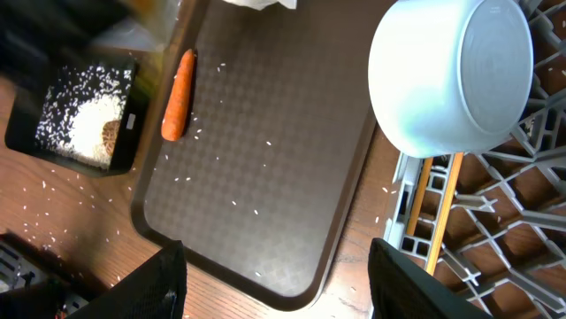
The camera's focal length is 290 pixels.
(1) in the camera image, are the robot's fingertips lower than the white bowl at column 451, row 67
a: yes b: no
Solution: a
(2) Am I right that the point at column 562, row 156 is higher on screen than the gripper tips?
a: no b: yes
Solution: b
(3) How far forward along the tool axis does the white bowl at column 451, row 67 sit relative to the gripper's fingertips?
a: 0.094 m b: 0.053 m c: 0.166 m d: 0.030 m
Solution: a
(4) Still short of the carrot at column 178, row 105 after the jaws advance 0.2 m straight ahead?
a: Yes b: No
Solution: a
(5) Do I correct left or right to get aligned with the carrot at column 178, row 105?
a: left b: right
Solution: a
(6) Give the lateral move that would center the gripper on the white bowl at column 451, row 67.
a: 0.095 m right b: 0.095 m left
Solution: a
